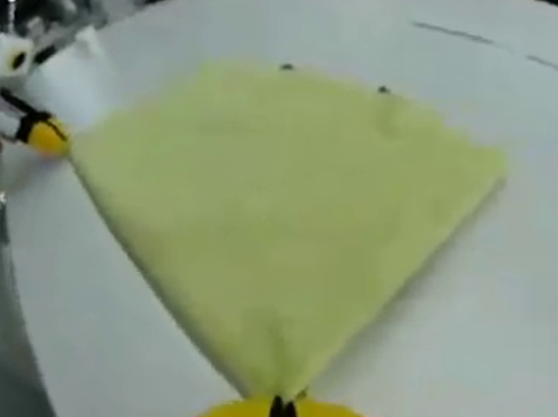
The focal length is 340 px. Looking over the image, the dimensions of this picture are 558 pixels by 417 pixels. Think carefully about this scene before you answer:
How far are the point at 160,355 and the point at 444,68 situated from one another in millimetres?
351

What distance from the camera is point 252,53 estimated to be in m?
0.42

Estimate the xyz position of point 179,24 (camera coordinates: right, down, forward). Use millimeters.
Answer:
(-247, -472, 755)

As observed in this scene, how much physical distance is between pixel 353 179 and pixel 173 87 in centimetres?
27.2

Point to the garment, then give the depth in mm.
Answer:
(289, 208), 189 mm

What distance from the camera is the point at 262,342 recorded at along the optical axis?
141 mm

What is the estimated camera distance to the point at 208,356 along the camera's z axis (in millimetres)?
143

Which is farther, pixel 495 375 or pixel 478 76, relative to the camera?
pixel 478 76

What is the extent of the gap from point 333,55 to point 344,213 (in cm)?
26.3

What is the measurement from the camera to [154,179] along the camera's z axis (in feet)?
0.80

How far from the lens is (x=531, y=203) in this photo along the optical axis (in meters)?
0.17

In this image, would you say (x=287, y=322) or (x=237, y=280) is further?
(x=237, y=280)

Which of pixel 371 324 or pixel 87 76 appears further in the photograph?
pixel 87 76

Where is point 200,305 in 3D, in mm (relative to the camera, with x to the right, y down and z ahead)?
(-39, 48, 163)

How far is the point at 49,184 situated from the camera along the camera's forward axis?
30.8cm

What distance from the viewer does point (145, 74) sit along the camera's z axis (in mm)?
481

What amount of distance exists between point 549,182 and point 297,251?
172mm

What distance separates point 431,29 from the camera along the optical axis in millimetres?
405
